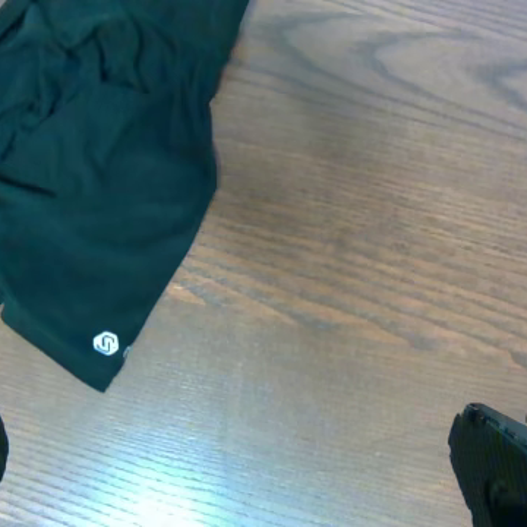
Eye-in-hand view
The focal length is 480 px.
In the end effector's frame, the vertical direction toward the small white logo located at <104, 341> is down.
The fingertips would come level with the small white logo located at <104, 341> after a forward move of 225 mm.
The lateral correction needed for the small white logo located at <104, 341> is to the left.
